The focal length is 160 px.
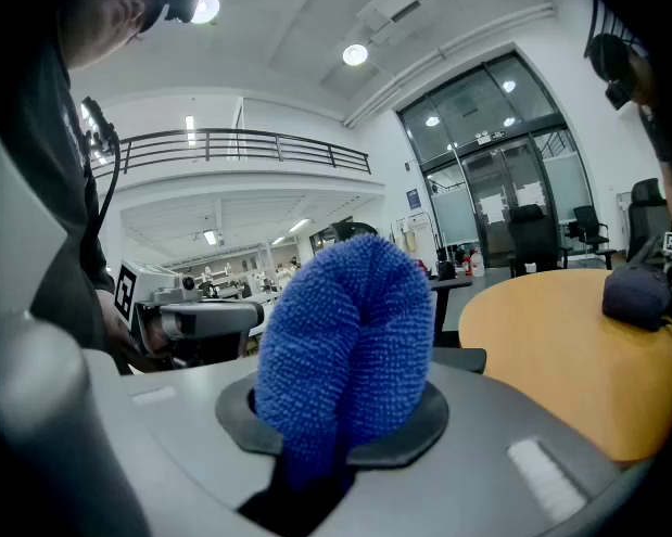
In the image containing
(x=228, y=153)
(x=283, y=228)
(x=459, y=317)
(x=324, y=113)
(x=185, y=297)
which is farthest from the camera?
(x=283, y=228)

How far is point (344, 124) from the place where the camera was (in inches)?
144.90

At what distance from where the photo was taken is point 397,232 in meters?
3.749

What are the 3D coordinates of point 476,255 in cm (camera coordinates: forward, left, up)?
(261.2, -270.9, 23.9)

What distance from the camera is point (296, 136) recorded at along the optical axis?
9.346 ft

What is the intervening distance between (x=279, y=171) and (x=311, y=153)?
3.726 feet

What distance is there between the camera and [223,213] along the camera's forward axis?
114.84 inches

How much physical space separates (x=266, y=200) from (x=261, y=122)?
1.613 meters

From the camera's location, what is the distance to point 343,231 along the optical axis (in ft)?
2.072

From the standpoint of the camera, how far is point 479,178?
243.8 centimetres

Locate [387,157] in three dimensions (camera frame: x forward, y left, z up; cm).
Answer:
(361.8, -130.5, 282.5)

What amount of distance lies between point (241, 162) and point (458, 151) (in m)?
4.095

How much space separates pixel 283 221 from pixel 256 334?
353.9 cm

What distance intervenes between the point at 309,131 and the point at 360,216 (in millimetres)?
2723

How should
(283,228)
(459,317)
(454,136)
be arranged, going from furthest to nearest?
1. (283,228)
2. (454,136)
3. (459,317)

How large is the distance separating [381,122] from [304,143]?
7.496ft

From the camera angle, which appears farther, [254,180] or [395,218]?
[395,218]

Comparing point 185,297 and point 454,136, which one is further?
point 454,136

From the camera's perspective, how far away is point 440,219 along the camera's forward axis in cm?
338.2

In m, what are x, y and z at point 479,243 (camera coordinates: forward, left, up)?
(2.802, -3.025, 0.512)

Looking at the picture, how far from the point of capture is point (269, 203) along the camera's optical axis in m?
3.347

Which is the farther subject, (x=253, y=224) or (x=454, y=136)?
(x=253, y=224)

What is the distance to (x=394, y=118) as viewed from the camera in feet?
10.155
